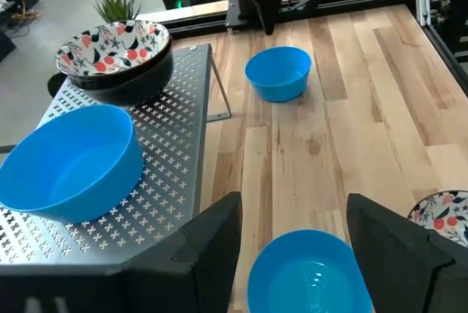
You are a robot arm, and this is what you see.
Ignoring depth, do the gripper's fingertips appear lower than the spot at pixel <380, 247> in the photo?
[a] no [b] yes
[a]
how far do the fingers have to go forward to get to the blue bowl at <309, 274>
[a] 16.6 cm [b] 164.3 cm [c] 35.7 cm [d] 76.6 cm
[a]
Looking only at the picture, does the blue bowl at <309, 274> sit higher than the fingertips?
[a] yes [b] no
[b]
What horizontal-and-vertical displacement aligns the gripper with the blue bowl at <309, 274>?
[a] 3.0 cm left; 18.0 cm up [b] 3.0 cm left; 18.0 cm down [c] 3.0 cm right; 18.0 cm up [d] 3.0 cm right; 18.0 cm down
[d]
